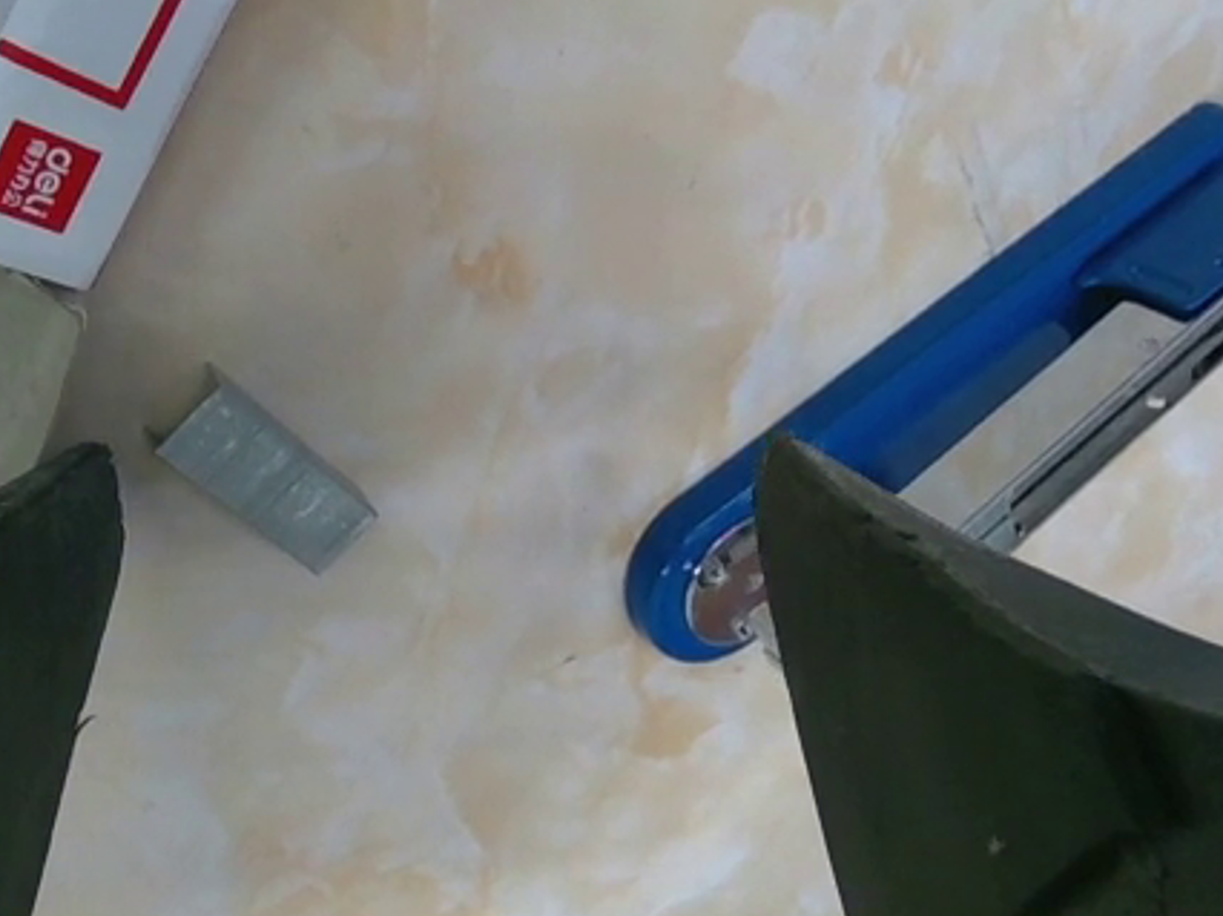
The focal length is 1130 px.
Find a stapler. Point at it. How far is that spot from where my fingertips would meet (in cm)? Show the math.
Where the fingertips would meet: pixel (439, 472), depth ≈ 14.9 cm
Stapler: pixel (1014, 389), depth ≈ 20.2 cm
Forward = object depth - fingertip depth = 20.2 - 14.9 = 5.3 cm
Right of the fingertips ≈ 10.2 cm
Down from the fingertips ≈ -0.8 cm
Straight-line distance = √(forward² + right² + down²) = √(5.3² + 10.2² + (-0.8)²) = 11.5 cm
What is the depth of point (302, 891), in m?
0.199
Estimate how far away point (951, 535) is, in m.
0.111
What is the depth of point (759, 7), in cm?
16.7
